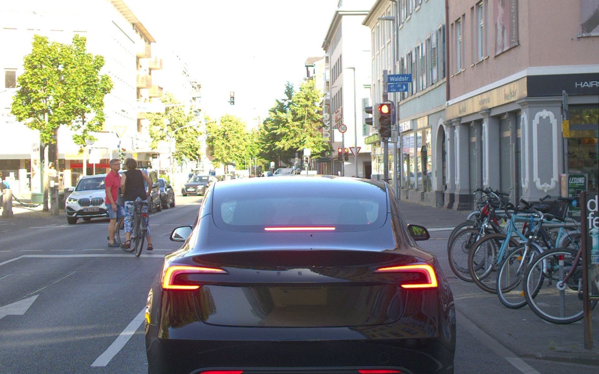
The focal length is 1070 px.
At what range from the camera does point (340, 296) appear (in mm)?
5744

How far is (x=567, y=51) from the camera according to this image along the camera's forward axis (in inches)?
1064

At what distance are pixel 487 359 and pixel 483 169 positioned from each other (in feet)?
95.8

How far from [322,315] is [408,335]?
0.51 metres

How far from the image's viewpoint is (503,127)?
3225cm

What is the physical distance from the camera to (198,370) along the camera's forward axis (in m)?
5.85

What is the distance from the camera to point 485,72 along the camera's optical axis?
3442cm

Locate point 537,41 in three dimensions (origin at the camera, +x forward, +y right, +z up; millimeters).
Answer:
(27357, 6149, 3593)

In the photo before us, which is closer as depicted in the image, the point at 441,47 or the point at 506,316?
the point at 506,316

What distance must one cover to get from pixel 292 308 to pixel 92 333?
4699 mm

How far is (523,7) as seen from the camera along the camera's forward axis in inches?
1131

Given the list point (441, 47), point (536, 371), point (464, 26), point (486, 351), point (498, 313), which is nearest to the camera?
point (536, 371)

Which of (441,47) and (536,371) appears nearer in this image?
(536,371)

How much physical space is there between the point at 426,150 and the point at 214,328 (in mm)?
43488

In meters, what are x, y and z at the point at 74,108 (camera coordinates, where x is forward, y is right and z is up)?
(44.15, -9.20, 3.07)

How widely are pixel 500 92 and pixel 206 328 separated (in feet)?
87.7

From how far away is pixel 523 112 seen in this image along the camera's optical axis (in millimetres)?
30061

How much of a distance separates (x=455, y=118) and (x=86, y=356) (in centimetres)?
3285

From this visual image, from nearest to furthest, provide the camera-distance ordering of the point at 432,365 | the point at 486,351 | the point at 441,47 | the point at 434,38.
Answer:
the point at 432,365, the point at 486,351, the point at 441,47, the point at 434,38

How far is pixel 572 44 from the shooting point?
2698cm

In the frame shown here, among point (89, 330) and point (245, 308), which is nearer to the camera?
point (245, 308)

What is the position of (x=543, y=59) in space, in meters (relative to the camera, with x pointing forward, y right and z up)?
(27.21, 6.26, 3.14)

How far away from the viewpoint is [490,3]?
3389 centimetres
